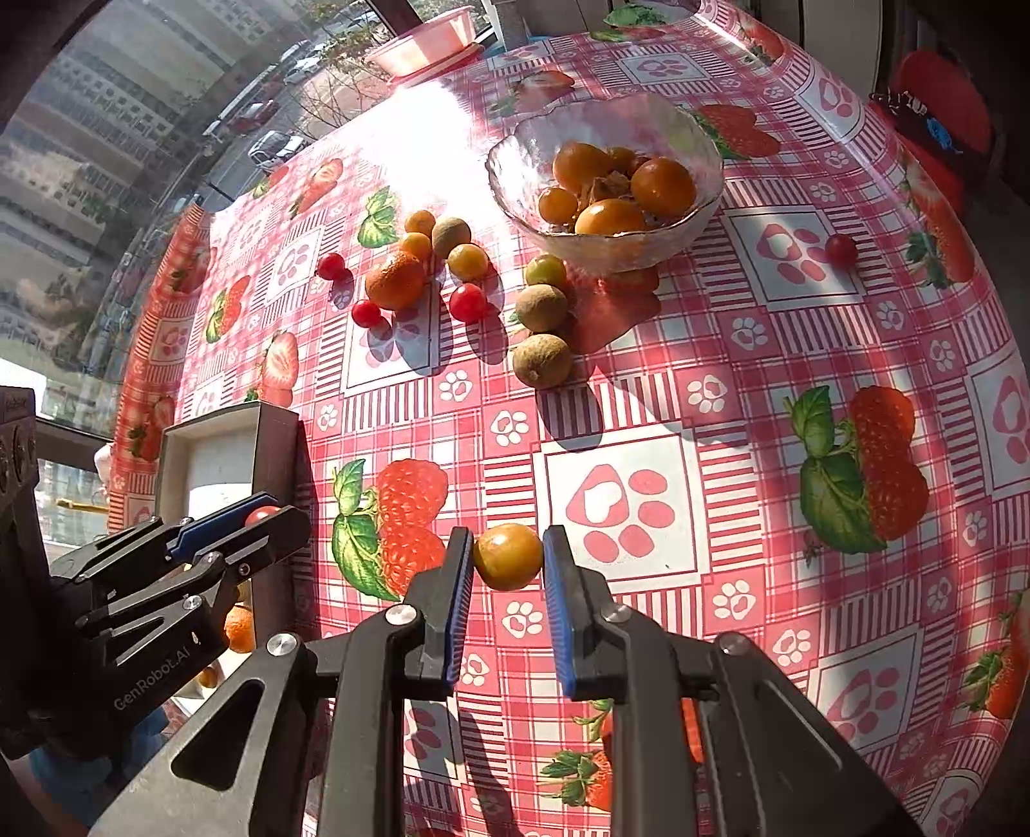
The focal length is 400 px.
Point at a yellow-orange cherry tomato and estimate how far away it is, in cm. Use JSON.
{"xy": [508, 555], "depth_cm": 10.9}
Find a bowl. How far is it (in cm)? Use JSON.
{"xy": [701, 149], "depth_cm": 14.7}
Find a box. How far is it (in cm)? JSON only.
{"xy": [218, 443], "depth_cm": 28.7}
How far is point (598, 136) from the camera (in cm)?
18.4
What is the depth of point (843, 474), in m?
0.131
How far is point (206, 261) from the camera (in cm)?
41.3
